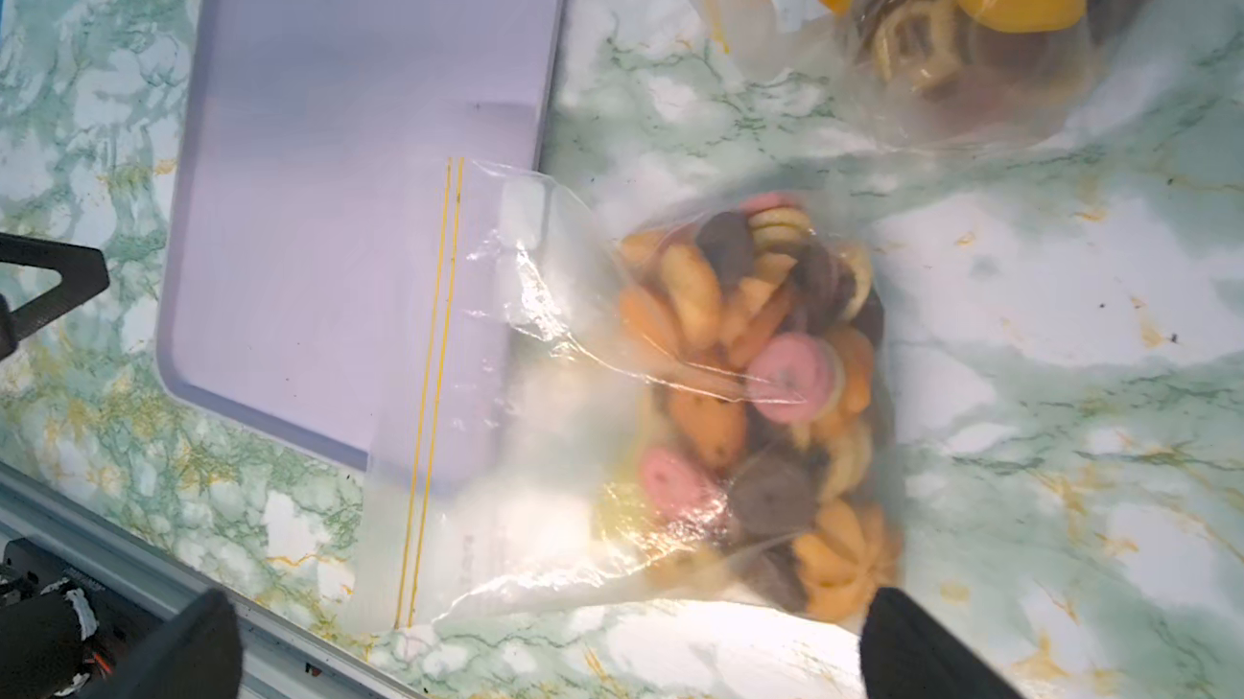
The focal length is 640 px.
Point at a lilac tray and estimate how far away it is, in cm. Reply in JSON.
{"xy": [378, 26], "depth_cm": 37.0}
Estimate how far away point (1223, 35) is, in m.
0.22
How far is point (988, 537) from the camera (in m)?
0.23
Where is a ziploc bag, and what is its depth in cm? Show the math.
Location: (634, 406)
Endpoints: (388, 393), (875, 443)
Size in pixels = √((875 - 388)² + (443 - 393)²) = 490 px
Real size ≈ 23.0 cm
Distance = focal length · real size / size in pixels = 640 · 23.0 / 490 = 30.0 cm
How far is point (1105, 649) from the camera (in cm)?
21.6
